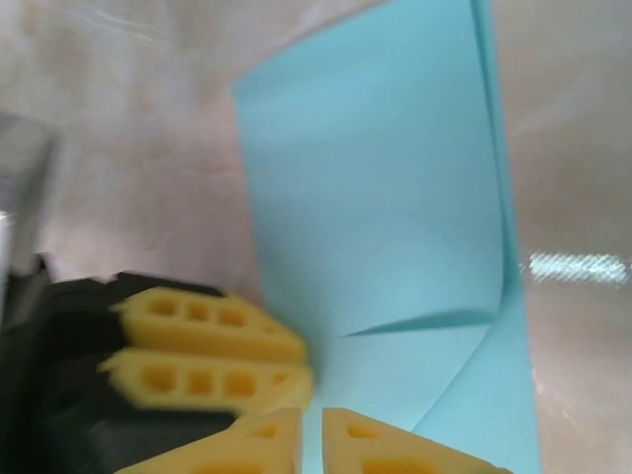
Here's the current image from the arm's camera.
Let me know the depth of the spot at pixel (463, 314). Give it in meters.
around 0.133m
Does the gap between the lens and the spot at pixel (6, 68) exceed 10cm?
yes
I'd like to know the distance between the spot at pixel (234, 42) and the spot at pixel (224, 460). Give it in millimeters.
around 165mm
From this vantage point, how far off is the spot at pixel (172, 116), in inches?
around 8.4in
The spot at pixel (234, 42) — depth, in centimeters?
around 18.7cm
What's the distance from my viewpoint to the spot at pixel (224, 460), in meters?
around 0.068m
